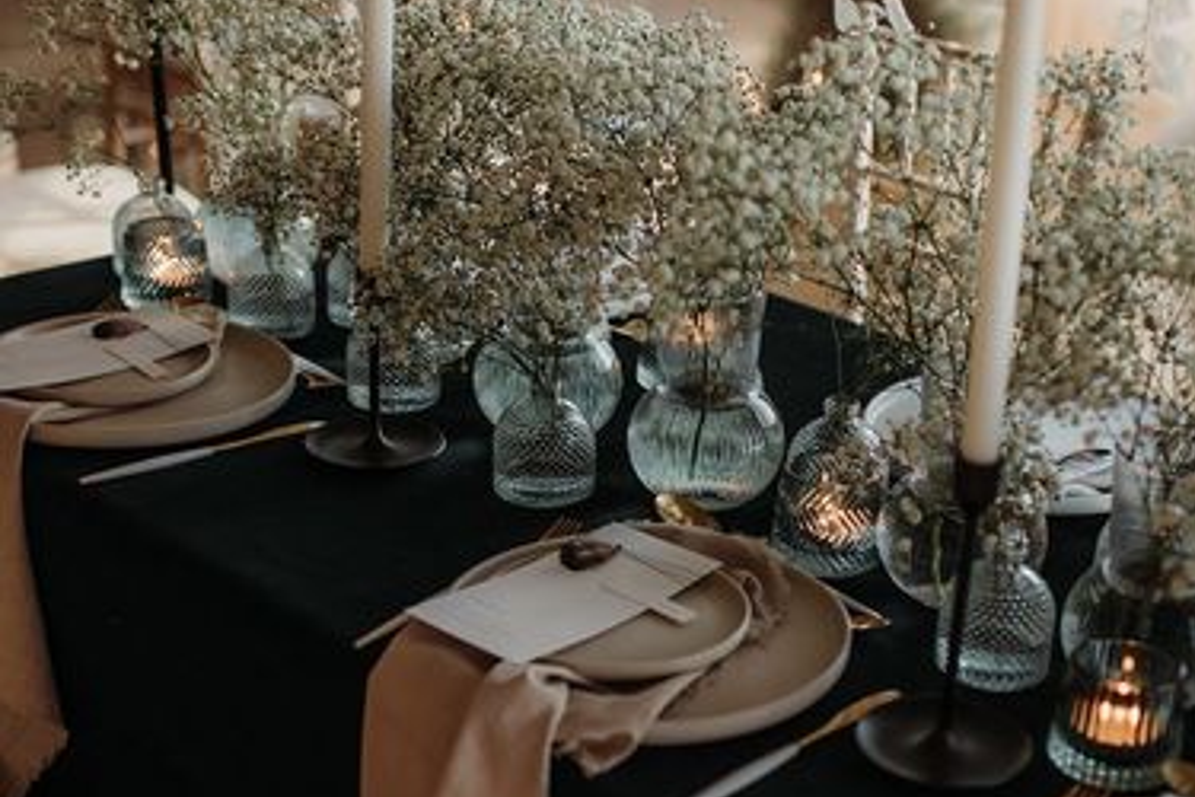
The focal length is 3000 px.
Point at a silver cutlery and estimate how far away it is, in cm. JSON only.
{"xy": [195, 454], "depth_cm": 196.1}
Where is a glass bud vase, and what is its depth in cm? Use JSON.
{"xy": [1155, 588], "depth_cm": 157.5}
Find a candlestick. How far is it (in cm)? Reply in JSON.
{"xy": [1011, 157], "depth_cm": 145.8}
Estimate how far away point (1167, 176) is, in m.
1.661
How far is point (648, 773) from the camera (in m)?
1.604
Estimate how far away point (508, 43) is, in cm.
188.2
